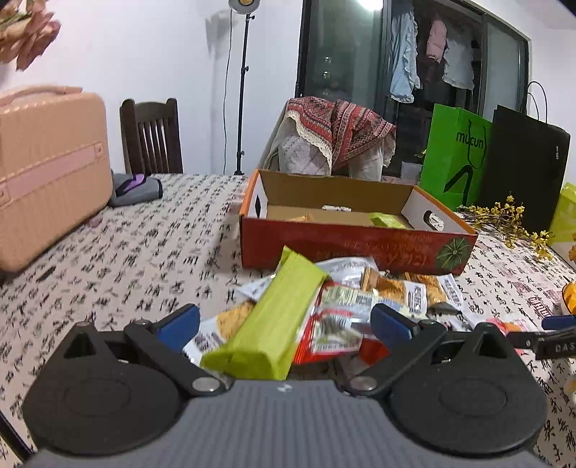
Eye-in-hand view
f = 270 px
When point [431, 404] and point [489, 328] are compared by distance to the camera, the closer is point [431, 404].
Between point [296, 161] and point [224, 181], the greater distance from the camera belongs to point [296, 161].
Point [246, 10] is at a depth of 45 in.
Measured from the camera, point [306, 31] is 61 in away.
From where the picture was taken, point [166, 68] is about 36 in away.
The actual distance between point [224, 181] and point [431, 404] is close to 26 in.
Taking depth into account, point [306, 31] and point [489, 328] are 85 in apart.
